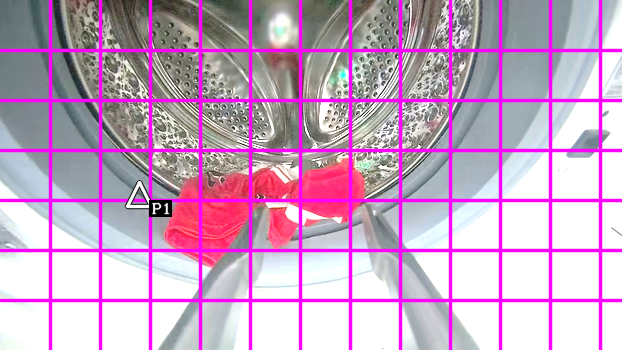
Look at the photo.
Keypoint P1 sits 7.7 inches from the camera.
